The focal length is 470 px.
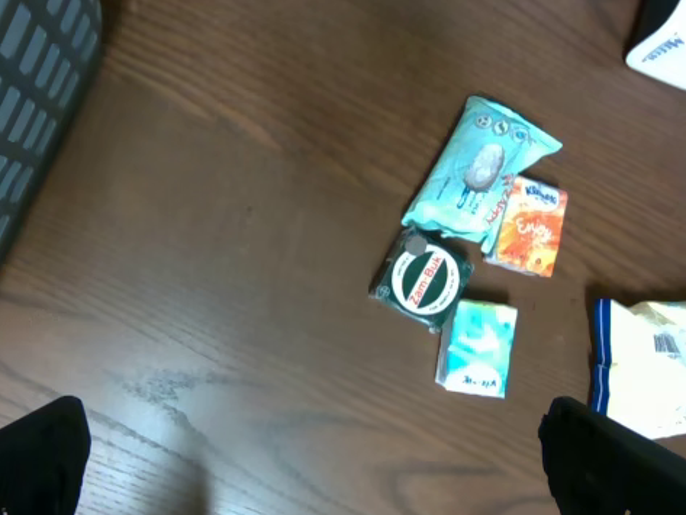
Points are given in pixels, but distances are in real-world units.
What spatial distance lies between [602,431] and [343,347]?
0.319m

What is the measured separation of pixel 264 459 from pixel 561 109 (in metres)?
0.399

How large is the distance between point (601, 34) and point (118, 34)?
42.3 centimetres

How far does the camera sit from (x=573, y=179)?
436 mm

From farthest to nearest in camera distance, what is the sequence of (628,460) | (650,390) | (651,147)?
(651,147)
(650,390)
(628,460)

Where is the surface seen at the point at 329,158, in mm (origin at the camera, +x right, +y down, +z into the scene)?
(-12, -82, 393)

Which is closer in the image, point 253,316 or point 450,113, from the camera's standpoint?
point 253,316

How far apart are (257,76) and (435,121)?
0.511 ft

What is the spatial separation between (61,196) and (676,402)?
0.512m

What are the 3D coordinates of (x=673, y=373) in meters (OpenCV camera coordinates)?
(0.263, 0.093, 0.391)

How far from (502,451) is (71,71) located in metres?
0.450

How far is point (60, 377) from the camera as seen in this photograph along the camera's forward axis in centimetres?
35.2

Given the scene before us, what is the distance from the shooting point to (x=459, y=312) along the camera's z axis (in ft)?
1.268

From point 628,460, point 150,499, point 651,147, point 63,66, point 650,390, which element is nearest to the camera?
point 628,460

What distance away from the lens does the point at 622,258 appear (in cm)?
44.4

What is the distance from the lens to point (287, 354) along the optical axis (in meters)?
0.385

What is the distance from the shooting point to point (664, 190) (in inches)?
17.87

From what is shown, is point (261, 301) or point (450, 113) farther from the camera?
point (450, 113)

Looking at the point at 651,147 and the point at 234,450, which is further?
the point at 651,147

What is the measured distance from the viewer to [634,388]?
0.393 metres

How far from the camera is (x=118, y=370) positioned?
1.181 feet

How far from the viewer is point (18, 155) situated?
276mm

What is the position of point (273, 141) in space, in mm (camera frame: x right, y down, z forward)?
(-58, -95, 384)
